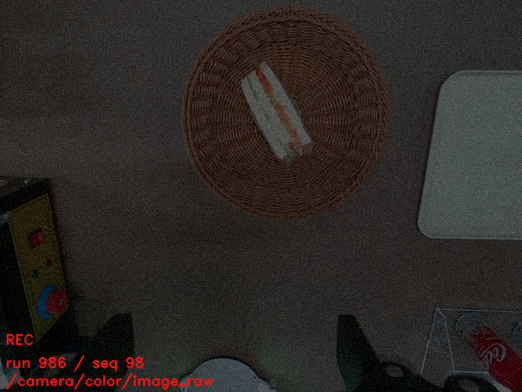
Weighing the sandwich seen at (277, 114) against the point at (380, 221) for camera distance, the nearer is the sandwich seen at (277, 114).
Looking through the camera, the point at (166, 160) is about 575 mm away.
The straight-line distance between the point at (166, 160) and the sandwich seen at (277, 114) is 223 mm.
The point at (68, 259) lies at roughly 643 mm from the camera.
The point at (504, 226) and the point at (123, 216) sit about 655 mm from each other.
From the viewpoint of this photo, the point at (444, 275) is 612 mm away.
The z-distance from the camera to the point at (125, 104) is 551 mm.
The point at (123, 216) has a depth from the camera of 610 mm.
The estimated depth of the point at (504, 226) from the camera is 576 mm.
